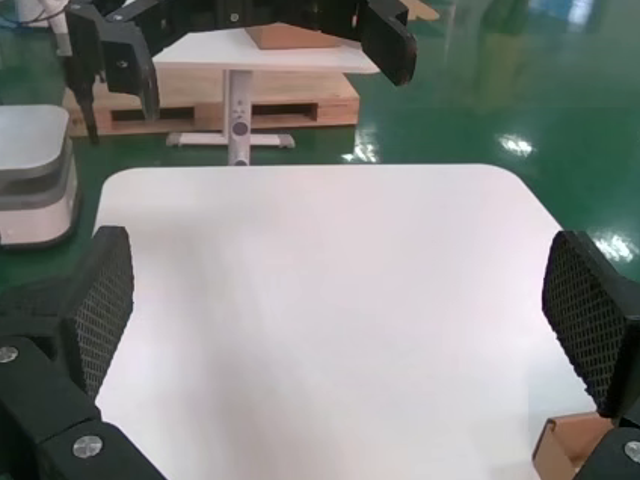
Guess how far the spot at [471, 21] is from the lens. 3.86 meters
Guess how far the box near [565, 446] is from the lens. 0.50 meters
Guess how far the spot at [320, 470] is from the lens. 0.54 meters
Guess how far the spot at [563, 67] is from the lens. 3.30 meters
